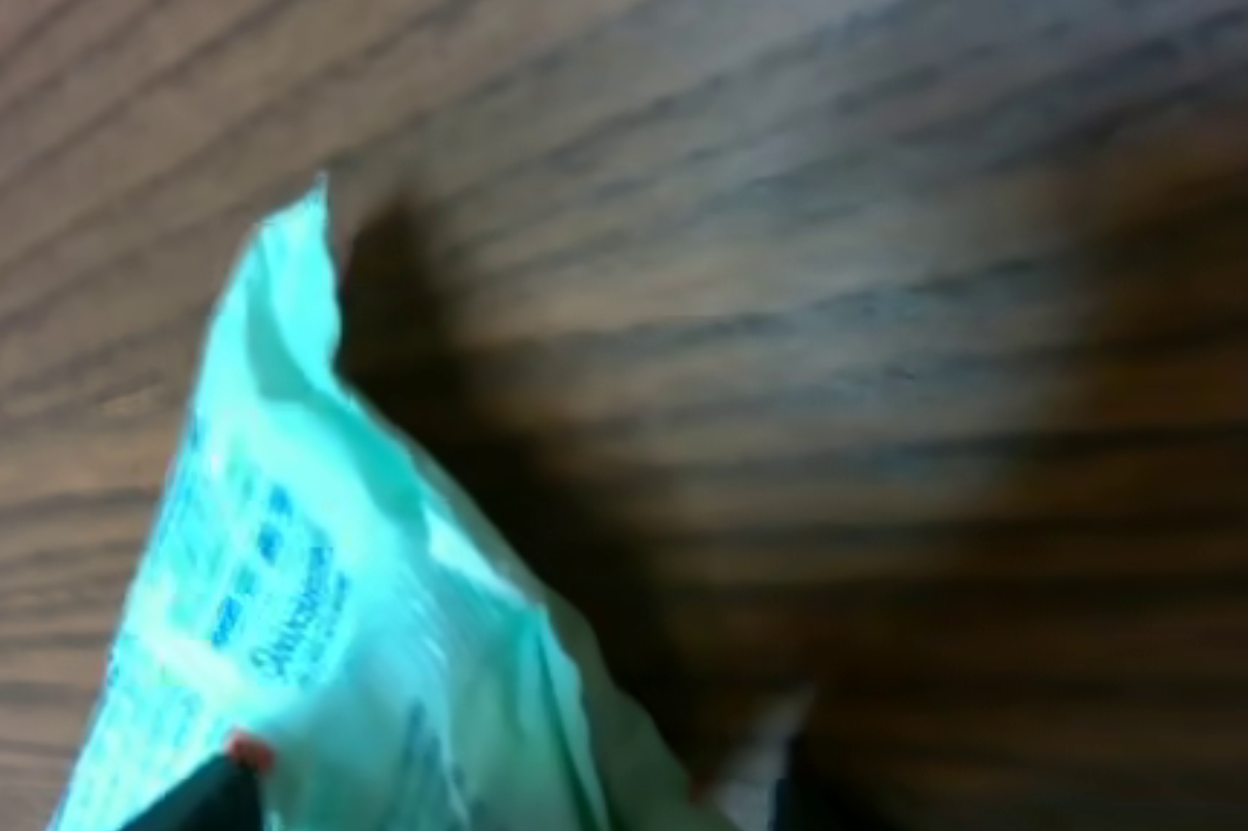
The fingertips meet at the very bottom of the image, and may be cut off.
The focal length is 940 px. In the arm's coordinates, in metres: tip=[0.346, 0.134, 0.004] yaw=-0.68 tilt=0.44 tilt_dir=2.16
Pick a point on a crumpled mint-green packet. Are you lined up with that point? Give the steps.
Crumpled mint-green packet: at (334, 641)
Where the gripper would land: (525, 807)
Offset right in the image ~ -0.016 m
Offset up in the image ~ 0.019 m
Image right, in the arm's axes = (cos(yaw), sin(yaw)) = (cos(-0.68), sin(-0.68)) = (0.778, -0.629)
Image up, in the arm's axes = (-sin(yaw), cos(yaw)) = (0.629, 0.778)
Move = offset right * image right + offset up * image up = -0.016 * (0.778, -0.629) + 0.019 * (0.629, 0.778) = (0.000, 0.025) m
Target = tip + move = (0.346, 0.134) + (0.000, 0.025) = (0.346, 0.159) m
Distance to move = sqrt(0.000**2 + 0.025**2) = 0.025 m
Lined up (within 0.02 m)? 0.025 >= 0.02, so no
